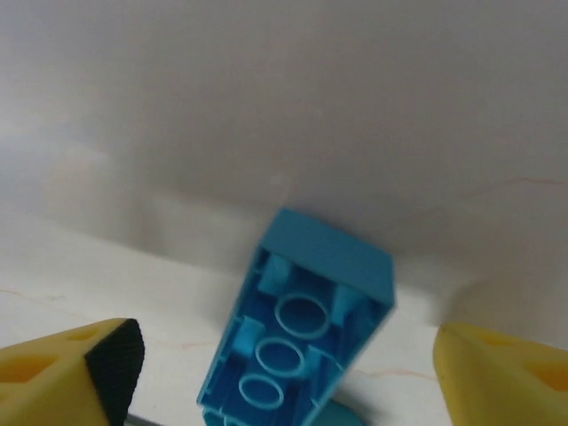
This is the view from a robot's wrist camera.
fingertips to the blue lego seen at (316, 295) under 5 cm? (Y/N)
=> Y
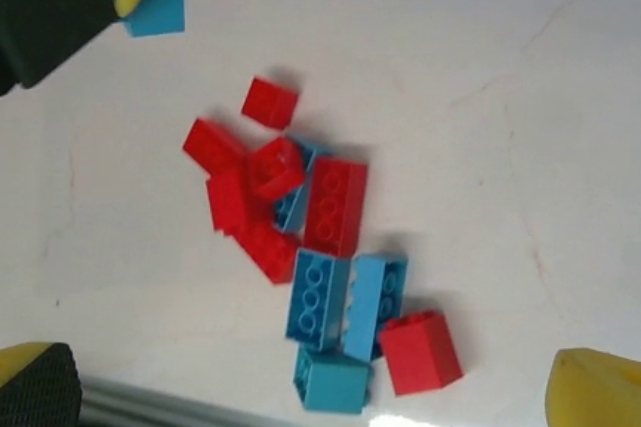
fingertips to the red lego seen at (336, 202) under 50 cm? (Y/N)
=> Y
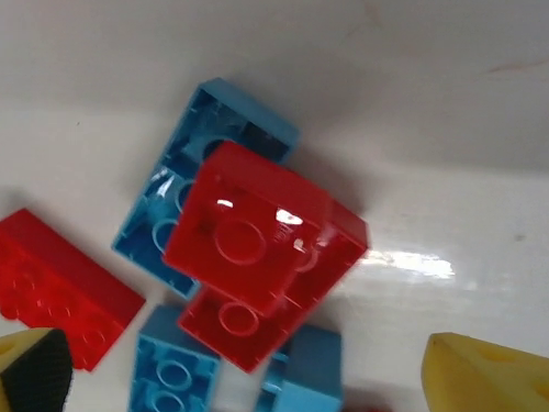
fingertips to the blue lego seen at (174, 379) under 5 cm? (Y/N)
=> N
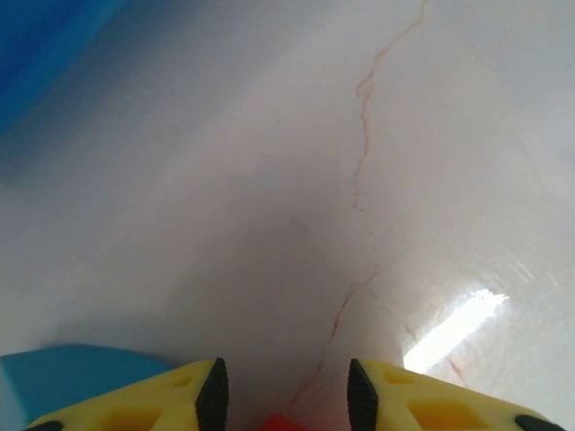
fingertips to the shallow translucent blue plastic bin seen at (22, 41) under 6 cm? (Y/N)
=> N
